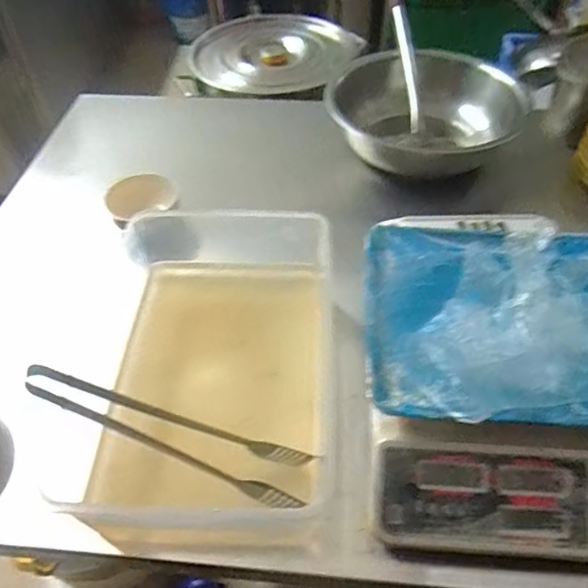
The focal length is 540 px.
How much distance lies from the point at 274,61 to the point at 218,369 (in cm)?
75.2

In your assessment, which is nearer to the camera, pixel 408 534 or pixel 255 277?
pixel 408 534

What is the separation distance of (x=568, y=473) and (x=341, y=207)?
56.6 centimetres

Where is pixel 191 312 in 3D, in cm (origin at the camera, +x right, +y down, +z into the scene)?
(-13.1, 2.3, 68.6)

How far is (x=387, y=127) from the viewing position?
931 millimetres

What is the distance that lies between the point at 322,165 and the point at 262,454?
623 mm

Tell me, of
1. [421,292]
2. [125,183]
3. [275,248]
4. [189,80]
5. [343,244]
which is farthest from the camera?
[189,80]

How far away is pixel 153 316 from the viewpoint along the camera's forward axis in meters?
0.68

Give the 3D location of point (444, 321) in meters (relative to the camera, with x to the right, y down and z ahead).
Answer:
(0.147, 0.027, 0.524)

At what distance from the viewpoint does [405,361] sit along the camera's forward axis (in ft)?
1.68

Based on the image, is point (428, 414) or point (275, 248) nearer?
point (428, 414)

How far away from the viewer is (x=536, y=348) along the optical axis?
48.5cm

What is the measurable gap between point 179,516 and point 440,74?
739 mm

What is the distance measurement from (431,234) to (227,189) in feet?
1.75

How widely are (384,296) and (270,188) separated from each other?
1.800 feet

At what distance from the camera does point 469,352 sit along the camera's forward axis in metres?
0.50

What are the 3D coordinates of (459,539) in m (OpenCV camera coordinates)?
(0.147, 0.218, 0.477)

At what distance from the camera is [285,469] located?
0.55 m

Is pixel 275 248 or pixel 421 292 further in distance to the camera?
pixel 275 248

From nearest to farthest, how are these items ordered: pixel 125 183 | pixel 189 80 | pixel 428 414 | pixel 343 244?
1. pixel 428 414
2. pixel 125 183
3. pixel 343 244
4. pixel 189 80

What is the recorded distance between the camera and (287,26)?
1.14 meters

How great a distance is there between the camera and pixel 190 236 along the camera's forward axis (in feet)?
2.25

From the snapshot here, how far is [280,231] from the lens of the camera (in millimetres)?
665
